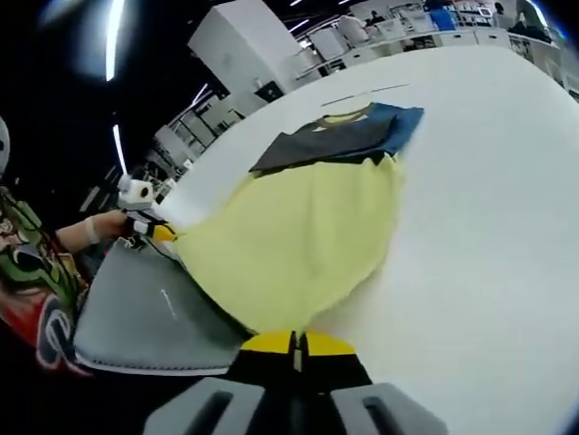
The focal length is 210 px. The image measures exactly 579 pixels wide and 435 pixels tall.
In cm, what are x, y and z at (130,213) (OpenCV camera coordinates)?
(-33.1, -1.4, 34.7)

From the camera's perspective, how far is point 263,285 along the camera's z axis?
0.597ft

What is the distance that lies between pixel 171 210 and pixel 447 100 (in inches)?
42.78

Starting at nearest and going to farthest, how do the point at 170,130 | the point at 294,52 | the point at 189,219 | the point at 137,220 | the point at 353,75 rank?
the point at 137,220, the point at 189,219, the point at 353,75, the point at 294,52, the point at 170,130

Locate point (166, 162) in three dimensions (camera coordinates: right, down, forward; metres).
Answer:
(-3.623, -1.669, 5.299)

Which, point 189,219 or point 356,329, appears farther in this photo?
point 189,219

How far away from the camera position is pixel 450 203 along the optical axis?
0.148 metres

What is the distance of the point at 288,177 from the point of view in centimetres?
32.9

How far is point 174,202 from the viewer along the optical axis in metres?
0.990

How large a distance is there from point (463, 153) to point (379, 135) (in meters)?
0.130

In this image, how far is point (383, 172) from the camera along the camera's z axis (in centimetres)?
22.3

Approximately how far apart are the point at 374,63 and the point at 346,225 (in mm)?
957

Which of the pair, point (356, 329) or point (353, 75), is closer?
point (356, 329)

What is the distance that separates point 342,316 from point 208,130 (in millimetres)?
6673

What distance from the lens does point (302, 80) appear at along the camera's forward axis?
2.610 meters

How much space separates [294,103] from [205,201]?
23.41 inches

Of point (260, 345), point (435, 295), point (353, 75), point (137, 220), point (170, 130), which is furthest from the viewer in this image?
point (170, 130)

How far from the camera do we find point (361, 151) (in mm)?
271

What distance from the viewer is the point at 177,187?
134.2cm

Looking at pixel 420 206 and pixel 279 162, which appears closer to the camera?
pixel 420 206

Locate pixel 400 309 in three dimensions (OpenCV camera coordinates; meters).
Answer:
(0.078, 0.064, 0.123)

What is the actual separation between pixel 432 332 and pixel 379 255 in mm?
77

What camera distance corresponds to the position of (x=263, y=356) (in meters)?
0.075
